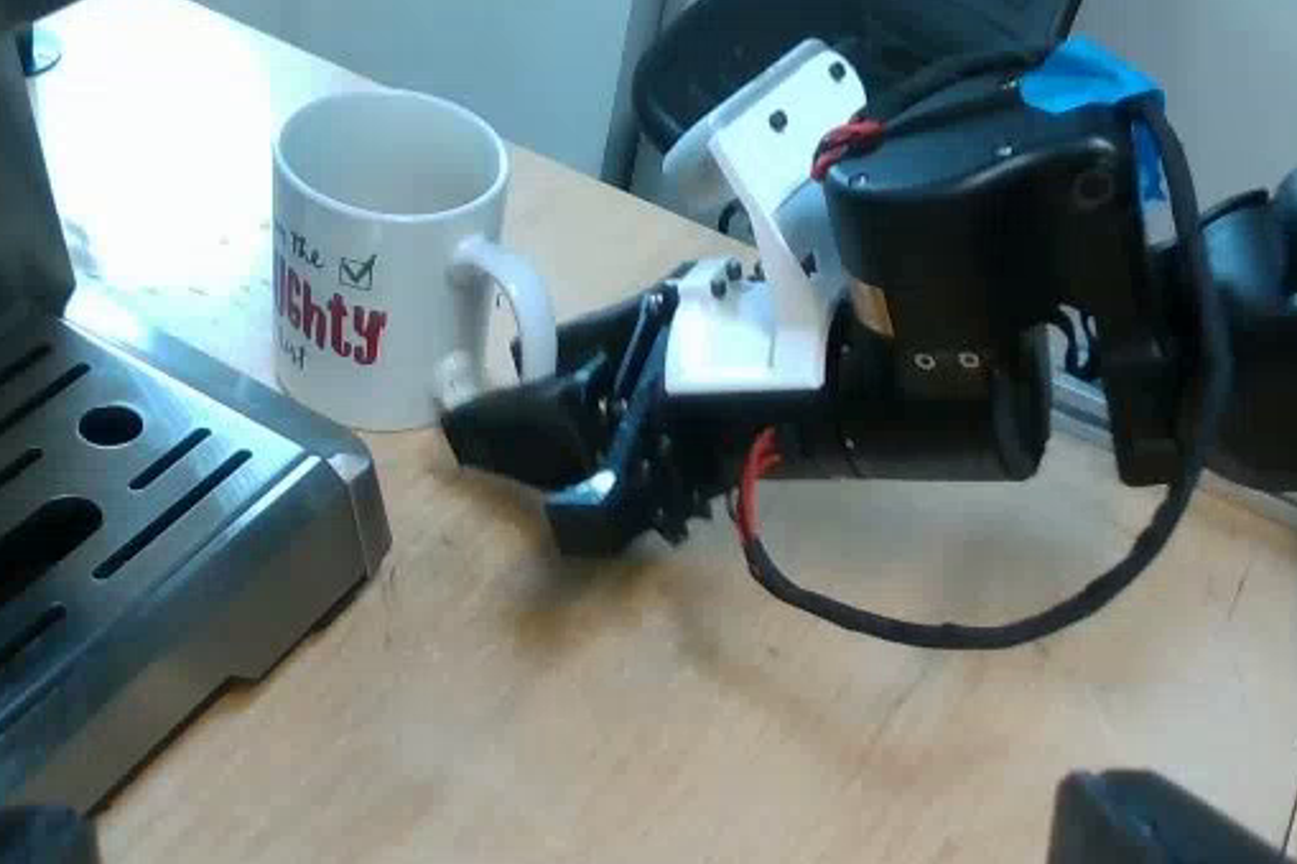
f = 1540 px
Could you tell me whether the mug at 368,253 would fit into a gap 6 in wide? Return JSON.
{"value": true}
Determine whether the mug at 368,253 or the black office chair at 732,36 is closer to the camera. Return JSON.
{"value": "mug"}
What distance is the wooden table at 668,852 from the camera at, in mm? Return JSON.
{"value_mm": 453}
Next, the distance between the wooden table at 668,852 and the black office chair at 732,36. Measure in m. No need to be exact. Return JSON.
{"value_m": 1.01}
